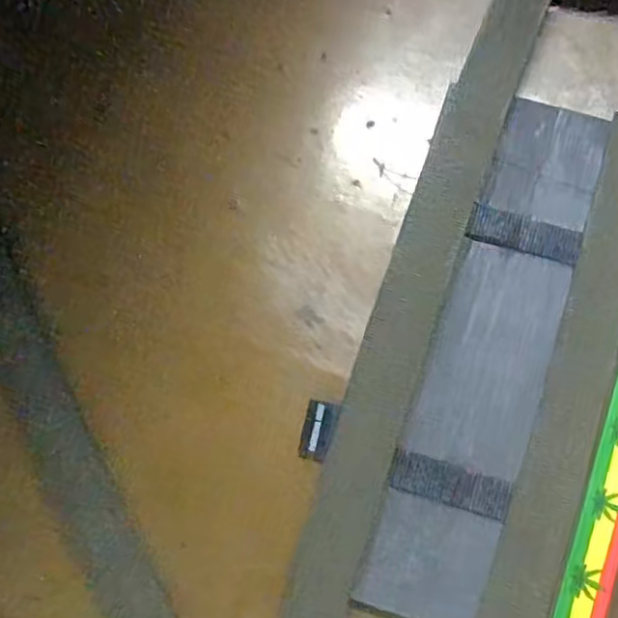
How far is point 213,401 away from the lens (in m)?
0.31

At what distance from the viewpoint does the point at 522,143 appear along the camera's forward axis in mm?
317

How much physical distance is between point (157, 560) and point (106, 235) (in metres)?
0.15

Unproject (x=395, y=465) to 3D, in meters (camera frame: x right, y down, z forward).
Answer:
(0.038, 0.069, 0.285)

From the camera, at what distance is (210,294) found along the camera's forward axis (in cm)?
32.6

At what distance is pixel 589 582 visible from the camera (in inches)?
10.09

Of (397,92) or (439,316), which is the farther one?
(397,92)

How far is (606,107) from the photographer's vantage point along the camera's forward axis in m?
0.32

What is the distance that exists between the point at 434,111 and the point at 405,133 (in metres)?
0.02

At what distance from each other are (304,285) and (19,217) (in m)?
0.13

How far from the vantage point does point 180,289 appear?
0.33m

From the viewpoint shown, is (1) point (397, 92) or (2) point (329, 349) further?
(1) point (397, 92)

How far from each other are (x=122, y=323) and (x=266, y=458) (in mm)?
92

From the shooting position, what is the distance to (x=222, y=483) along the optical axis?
302 millimetres

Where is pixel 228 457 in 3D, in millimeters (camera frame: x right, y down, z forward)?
(-36, 67, 304)

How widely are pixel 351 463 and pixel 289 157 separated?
0.15 m

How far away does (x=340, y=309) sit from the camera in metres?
0.31

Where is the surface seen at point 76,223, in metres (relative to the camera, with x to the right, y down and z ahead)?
(-0.103, -0.037, 0.320)

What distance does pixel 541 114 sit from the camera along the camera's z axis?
0.32 m

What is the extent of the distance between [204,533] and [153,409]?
61 mm
